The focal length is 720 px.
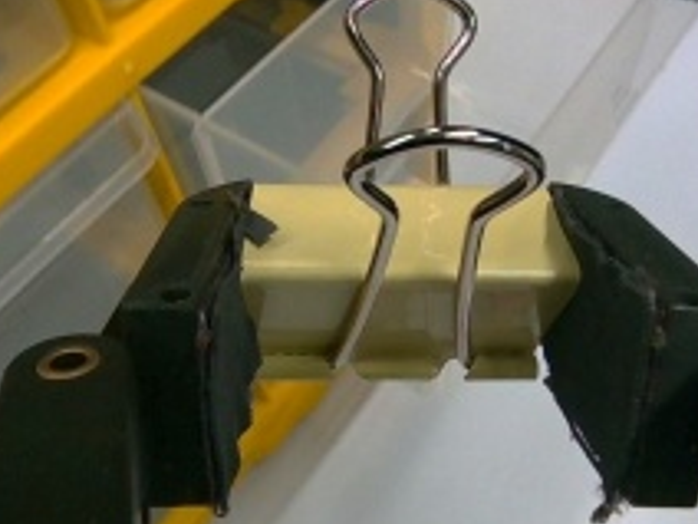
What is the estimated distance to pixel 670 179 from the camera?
1.259 ft

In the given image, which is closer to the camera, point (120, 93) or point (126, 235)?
point (120, 93)

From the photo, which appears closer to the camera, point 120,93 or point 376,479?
point 120,93

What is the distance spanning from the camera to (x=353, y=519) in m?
0.30

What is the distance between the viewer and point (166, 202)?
0.19 m

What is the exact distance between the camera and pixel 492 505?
0.993 feet

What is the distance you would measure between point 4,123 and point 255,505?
215 millimetres

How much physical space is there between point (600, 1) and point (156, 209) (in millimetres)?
140

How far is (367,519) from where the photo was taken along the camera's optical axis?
0.994ft

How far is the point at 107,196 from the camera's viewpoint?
162 mm

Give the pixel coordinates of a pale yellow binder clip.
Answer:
[409,275]

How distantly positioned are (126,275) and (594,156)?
12.6 centimetres

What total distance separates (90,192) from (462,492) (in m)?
0.21

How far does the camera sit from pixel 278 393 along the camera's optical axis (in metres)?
0.31

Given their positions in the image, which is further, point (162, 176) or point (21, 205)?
point (162, 176)

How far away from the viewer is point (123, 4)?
155 millimetres

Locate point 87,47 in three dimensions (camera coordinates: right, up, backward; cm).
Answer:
(-5.7, 4.7, -15.2)

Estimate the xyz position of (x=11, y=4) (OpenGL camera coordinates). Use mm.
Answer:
(-66, 50, -135)
